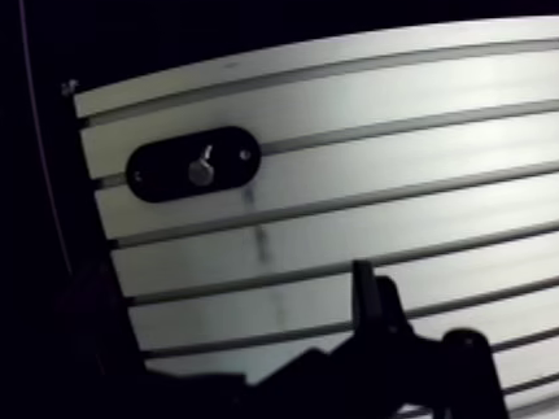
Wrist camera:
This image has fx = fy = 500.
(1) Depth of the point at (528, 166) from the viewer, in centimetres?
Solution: 36.3 cm
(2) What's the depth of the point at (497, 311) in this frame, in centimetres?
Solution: 38.4 cm
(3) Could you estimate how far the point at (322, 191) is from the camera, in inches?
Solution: 14.6 in
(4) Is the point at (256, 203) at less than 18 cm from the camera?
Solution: no
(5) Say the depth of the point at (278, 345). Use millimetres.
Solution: 399 mm
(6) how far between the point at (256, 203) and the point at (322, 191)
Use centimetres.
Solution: 5.0 cm
